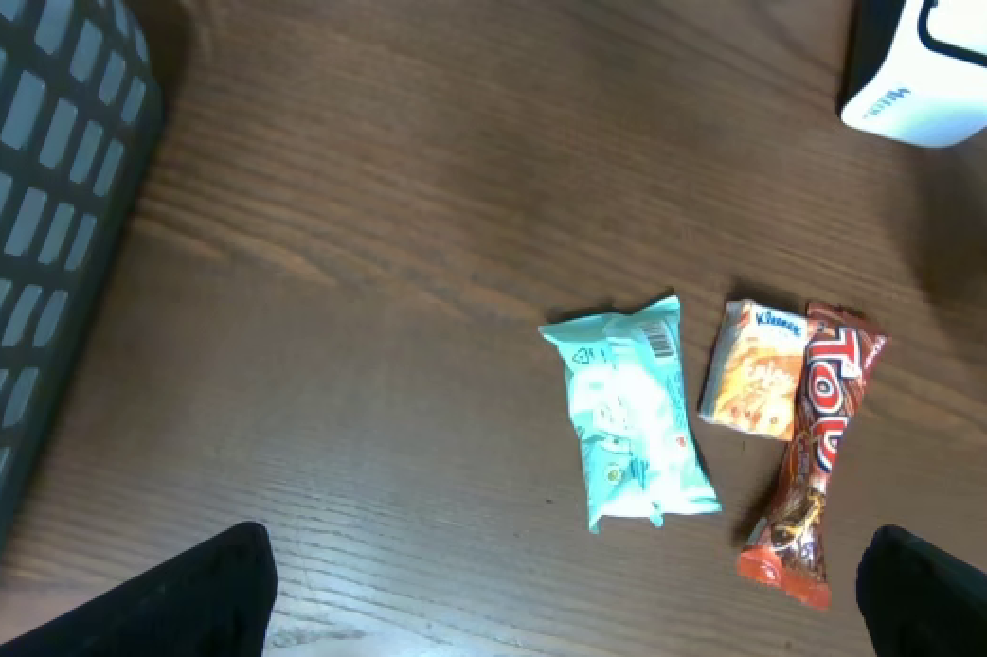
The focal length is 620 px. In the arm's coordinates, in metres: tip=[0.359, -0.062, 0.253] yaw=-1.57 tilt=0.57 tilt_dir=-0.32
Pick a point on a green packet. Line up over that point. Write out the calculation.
Green packet: at (620, 349)
Spot straight below the gripper: (470, 437)
Gap right in the image: about 0.079 m
Gap up in the image: about 0.050 m
Image right, in the arm's axes = (cos(yaw), sin(yaw)) = (cos(-1.57), sin(-1.57)) = (0.001, -1.000)
Image up, in the arm's axes = (-sin(yaw), cos(yaw)) = (1.000, 0.001)
Move = gap right * image right + gap up * image up = 0.079 * (0.001, -1.000) + 0.050 * (1.000, 0.001) = (0.050, -0.079) m
New position = tip + move = (0.359, -0.062) + (0.050, -0.079) = (0.409, -0.141) m
Distance to move = sqrt(0.050^2 + (-0.079)^2) = 0.093 m
Lined up before moving (within 0.02 m)? 0.093 >= 0.02, so no
